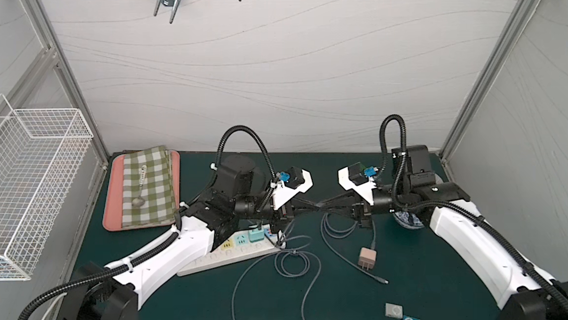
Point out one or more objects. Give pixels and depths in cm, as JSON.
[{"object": "silver mp3 player", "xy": [391, 310], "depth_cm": 89.0}, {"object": "spoon with white handle", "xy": [139, 202], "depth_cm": 109.1}, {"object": "grey cable on rear charger", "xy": [323, 218], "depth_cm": 106.0}, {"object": "pink charger near bowls", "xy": [367, 256], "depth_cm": 97.5}, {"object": "green checkered cloth", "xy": [159, 191], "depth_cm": 111.6}, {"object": "pink tray", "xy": [112, 217], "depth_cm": 105.5}]
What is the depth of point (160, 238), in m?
0.549
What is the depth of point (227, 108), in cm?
117.4
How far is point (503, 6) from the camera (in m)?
0.896
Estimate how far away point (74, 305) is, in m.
0.465
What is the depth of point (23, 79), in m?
0.839
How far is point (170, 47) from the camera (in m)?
0.972
